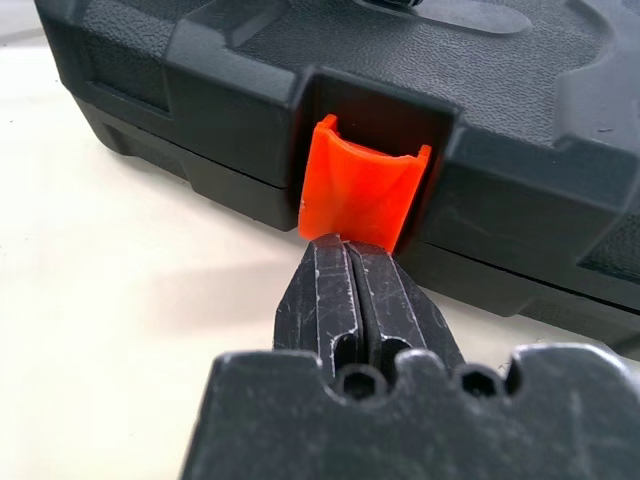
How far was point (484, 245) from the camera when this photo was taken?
0.095m

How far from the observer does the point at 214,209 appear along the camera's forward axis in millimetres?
143

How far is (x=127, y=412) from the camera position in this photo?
0.331 feet

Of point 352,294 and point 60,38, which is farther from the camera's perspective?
point 60,38

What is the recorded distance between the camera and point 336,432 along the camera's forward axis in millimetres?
44

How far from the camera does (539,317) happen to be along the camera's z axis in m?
0.114

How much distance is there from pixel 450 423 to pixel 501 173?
2.09 inches

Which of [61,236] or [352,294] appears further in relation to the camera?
[61,236]

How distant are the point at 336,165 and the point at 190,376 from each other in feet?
0.227

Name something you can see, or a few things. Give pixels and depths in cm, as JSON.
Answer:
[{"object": "orange latch", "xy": [362, 195], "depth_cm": 9.2}]

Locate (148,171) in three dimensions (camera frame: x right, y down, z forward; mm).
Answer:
(-65, -25, 153)

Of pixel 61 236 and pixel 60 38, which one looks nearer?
pixel 60 38

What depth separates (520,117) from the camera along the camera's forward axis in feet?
0.278

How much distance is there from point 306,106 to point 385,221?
0.033 meters

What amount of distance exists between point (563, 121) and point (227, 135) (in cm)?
7.9

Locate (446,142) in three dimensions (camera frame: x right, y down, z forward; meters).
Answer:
(0.027, -0.020, 0.082)

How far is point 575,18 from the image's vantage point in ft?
0.392

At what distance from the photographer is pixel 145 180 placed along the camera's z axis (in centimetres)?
15.0
